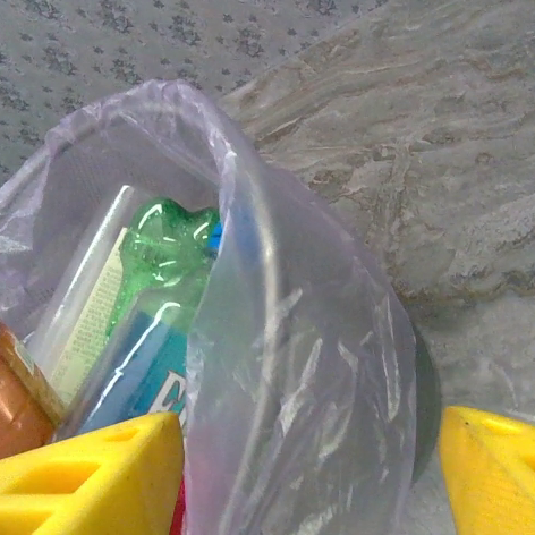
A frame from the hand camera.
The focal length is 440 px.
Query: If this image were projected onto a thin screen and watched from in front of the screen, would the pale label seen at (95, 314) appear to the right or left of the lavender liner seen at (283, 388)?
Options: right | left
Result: left
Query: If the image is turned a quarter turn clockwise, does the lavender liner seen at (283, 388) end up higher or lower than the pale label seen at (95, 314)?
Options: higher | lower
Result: lower
